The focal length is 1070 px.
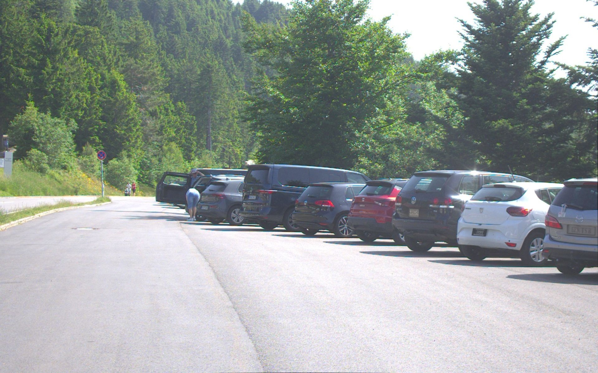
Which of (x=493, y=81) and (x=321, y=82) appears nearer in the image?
(x=493, y=81)

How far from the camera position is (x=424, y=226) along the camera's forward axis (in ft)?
68.6

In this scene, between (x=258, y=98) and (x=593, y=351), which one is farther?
(x=258, y=98)

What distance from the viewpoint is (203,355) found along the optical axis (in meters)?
8.59

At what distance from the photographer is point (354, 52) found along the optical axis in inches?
1608

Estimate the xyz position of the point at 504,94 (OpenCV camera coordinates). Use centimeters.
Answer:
(657, -277, 3373)

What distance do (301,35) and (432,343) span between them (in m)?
34.9

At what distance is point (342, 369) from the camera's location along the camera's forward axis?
8185 millimetres

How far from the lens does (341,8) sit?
4105 centimetres

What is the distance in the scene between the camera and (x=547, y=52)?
114ft

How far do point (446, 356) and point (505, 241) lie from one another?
9931 millimetres

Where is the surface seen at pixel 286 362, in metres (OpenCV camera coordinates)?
(-0.08, 1.41, 8.43)

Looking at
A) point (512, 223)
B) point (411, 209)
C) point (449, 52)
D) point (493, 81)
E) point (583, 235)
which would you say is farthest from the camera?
point (449, 52)

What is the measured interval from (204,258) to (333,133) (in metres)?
23.3

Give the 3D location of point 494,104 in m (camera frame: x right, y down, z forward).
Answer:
(6.01, -2.35, 32.47)

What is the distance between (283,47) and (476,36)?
17322 mm

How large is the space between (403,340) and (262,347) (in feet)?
4.59

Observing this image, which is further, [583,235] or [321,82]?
[321,82]

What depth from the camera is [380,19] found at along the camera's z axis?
4231cm

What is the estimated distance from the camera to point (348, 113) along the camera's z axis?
133ft

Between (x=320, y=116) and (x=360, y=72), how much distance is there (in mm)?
2834

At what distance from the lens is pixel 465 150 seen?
1281 inches

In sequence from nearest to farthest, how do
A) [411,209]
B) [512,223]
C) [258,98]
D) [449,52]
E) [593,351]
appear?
[593,351], [512,223], [411,209], [449,52], [258,98]
